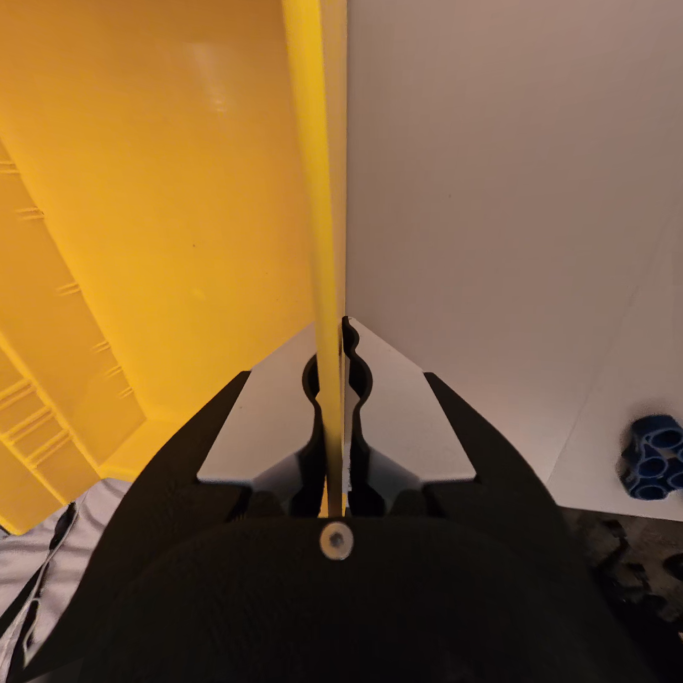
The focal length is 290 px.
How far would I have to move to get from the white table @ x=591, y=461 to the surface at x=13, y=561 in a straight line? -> 77.0 cm
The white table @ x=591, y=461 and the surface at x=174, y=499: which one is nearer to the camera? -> the surface at x=174, y=499
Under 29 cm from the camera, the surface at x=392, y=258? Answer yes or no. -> yes
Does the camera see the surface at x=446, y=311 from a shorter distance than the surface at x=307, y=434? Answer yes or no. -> no
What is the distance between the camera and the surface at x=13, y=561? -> 43.6 cm
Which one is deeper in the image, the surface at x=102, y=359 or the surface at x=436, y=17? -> the surface at x=102, y=359
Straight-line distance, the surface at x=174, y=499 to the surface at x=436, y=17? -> 18.4 cm
